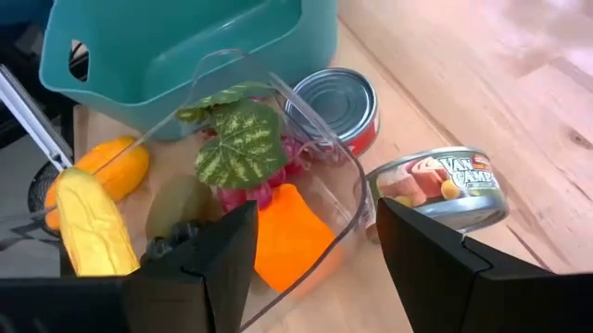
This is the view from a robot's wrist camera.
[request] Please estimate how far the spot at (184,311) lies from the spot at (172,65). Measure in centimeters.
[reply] Roughly 40.6 cm.
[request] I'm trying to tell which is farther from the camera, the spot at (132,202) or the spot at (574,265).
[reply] The spot at (132,202).
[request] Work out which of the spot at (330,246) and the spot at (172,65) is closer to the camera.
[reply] The spot at (330,246).
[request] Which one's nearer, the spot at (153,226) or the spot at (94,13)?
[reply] The spot at (153,226).
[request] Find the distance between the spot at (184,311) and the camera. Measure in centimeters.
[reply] Roughly 5.0 cm.
